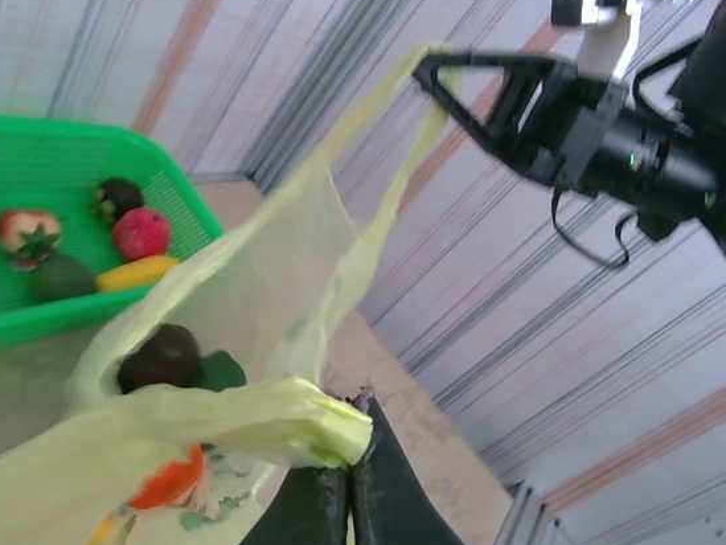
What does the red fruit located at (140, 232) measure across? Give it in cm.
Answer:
6.9 centimetres
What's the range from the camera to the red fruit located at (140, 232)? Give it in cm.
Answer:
62.7 centimetres
